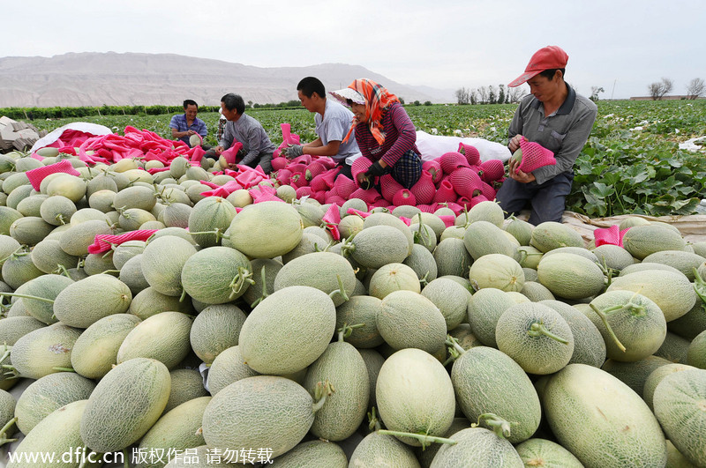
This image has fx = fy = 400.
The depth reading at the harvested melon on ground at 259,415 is 0.754m.
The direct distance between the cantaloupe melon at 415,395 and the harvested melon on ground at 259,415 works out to 0.299m.
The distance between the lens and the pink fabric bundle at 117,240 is 1.310m.
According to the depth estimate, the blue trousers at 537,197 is 2.389m from the camera.
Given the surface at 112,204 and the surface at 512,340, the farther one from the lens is the surface at 112,204.
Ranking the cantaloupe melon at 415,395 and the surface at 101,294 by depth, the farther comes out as the surface at 101,294.
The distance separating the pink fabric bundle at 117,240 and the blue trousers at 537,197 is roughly 2.165m.
